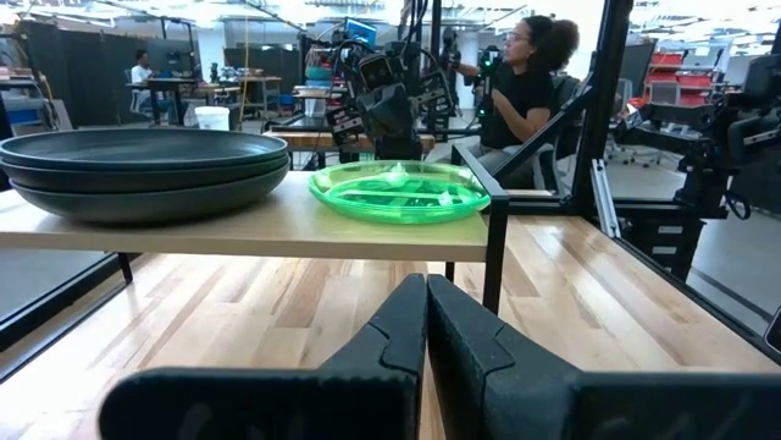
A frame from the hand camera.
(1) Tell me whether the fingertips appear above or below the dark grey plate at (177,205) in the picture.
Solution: below
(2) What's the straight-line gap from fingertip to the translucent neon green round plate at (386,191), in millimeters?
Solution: 245
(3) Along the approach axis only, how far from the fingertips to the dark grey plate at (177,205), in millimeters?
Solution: 145
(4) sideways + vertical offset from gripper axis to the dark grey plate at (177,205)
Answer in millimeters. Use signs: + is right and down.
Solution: [-150, 20]
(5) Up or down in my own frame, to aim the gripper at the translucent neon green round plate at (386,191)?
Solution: down
